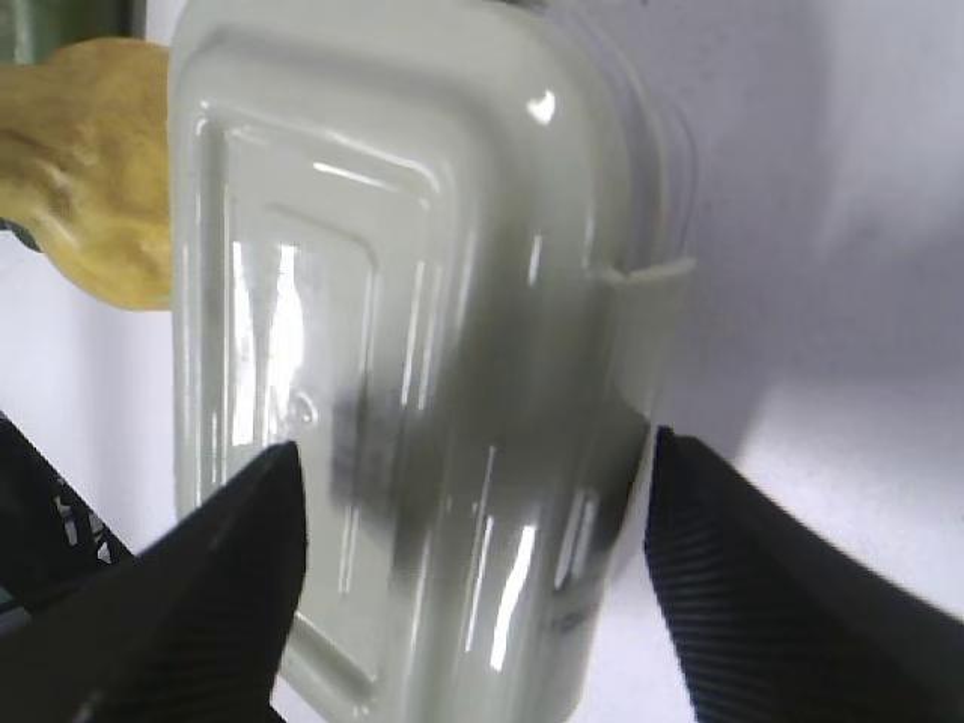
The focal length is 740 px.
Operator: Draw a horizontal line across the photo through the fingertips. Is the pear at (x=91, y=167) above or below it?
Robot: Above
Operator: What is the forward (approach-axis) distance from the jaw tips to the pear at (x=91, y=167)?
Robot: 0.088 metres
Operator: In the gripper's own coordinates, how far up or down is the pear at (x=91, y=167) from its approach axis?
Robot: Up by 0.034 metres
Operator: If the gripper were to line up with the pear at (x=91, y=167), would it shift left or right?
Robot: Left
